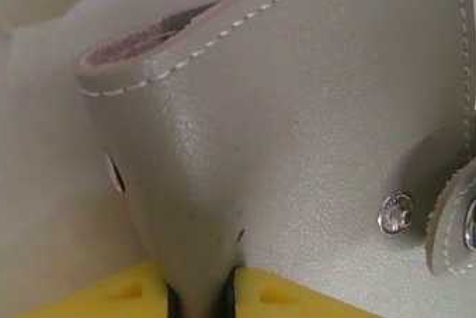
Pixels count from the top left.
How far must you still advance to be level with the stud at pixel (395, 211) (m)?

0.012 meters

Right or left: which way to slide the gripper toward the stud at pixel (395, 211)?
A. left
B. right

B

